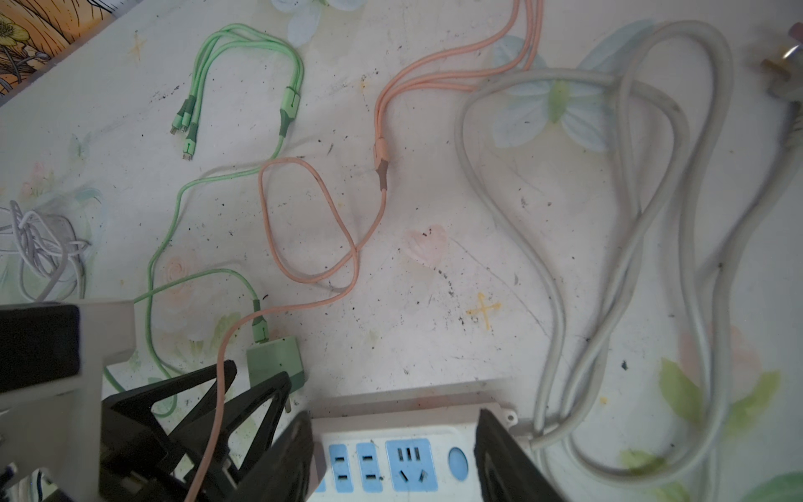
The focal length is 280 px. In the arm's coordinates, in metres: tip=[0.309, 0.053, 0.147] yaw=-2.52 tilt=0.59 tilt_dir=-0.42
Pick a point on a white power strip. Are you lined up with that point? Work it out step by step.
White power strip: at (402, 455)
Going straight down, the gripper lands at: (445, 338)
Error right in the picture ≈ -0.027 m
Error up in the picture ≈ -0.075 m
Picture right, in the arm's axes = (cos(yaw), sin(yaw)) = (cos(-2.52), sin(-2.52)) = (-0.813, -0.582)
Picture up, in the arm's axes = (-sin(yaw), cos(yaw)) = (0.582, -0.813)
Move = error right * picture right + error up * picture up = -0.027 * (-0.813, -0.582) + (-0.075) * (0.582, -0.813) = (-0.022, 0.077) m
Goal = tip + move = (0.309, 0.053) + (-0.022, 0.077) = (0.287, 0.130) m
Distance to move = sqrt((-0.022)^2 + 0.077^2) = 0.080 m
Lined up (within 0.02 m)? 0.080 >= 0.02, so no
